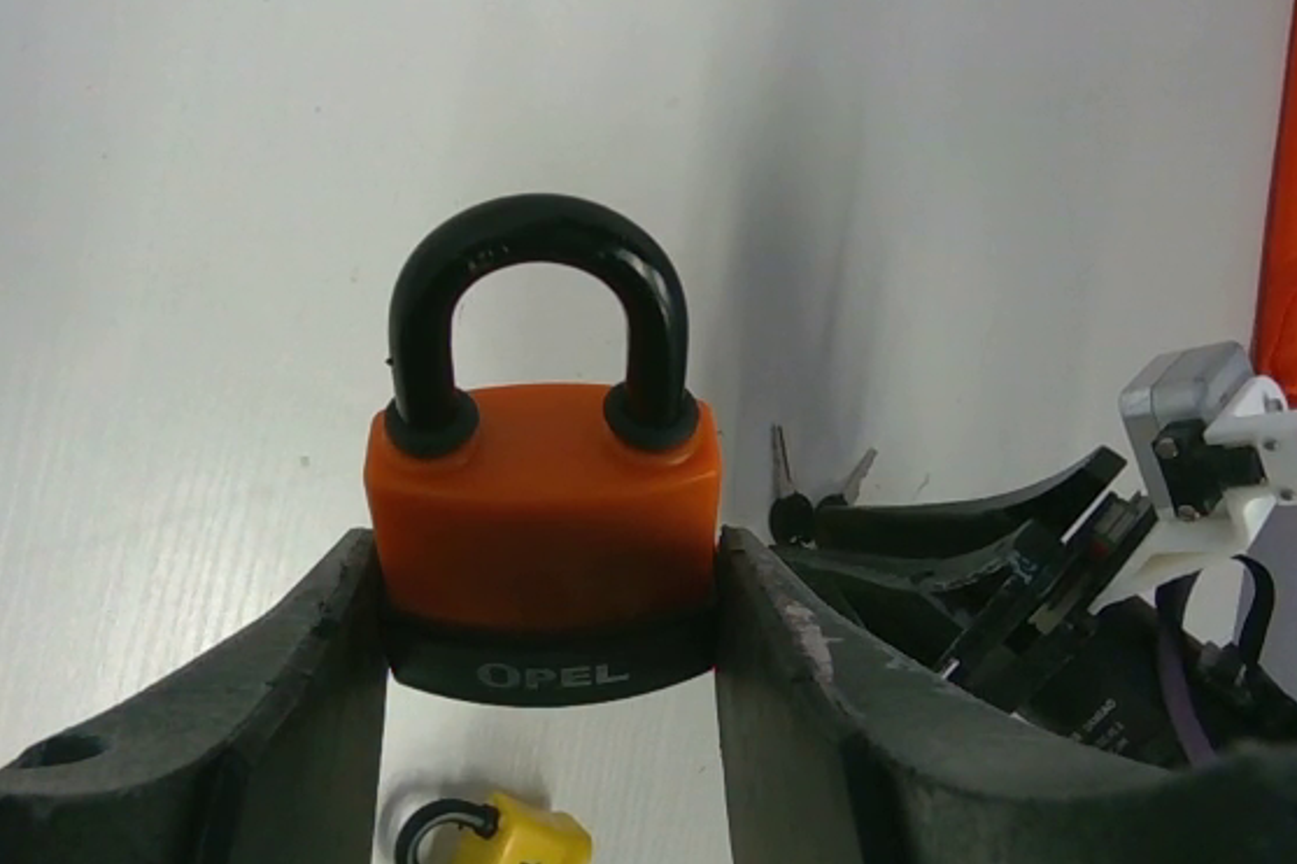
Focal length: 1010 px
Q1. If this photo were turned upside down, would the key located at column 790, row 515 show up to the left or right of the black shackle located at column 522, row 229?
A1. Left.

Q2. To get the black shackle sliding toward the key located at column 790, row 515, which side of it do I hit, right or left, camera view?
A2. Left.

Q3. If a lamp at the camera lit two equally pale objects, which would get less light, the key located at column 790, row 515 or the black shackle?
A3. The key.

